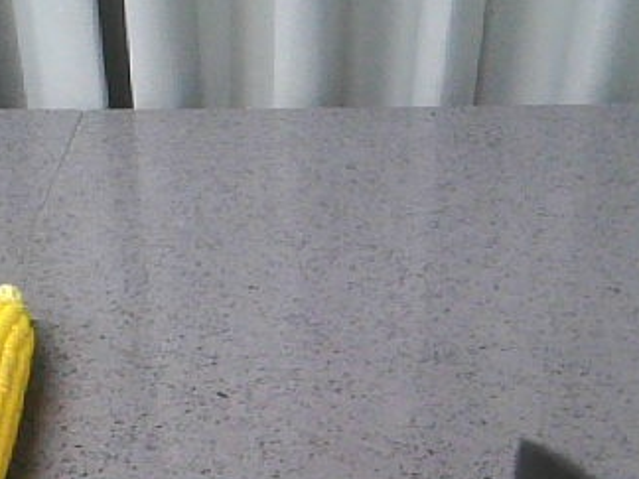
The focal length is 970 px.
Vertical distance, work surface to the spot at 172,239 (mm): 0
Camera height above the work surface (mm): 285
